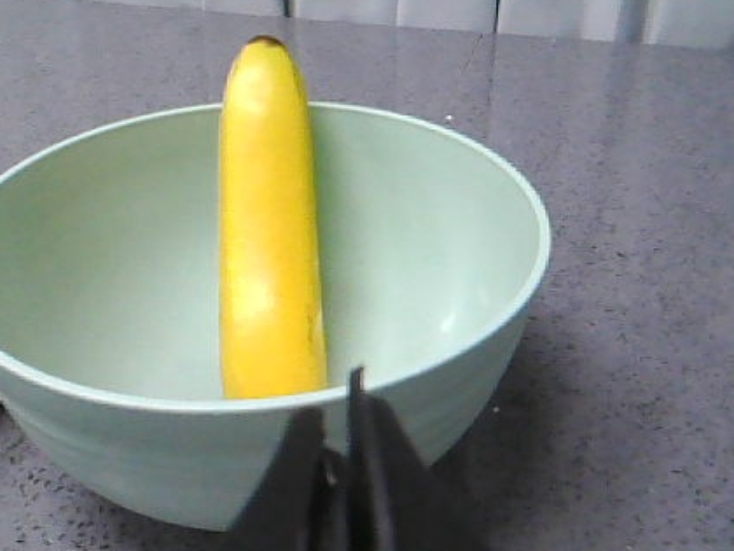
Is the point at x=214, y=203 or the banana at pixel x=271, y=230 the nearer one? the banana at pixel x=271, y=230
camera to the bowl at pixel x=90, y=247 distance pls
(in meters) 0.347 meters
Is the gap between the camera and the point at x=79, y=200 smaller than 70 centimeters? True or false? true
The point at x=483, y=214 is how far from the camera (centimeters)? 33.3 centimeters
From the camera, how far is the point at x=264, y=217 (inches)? 13.0 inches
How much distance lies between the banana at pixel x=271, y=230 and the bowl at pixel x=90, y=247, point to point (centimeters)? 7.9 centimeters
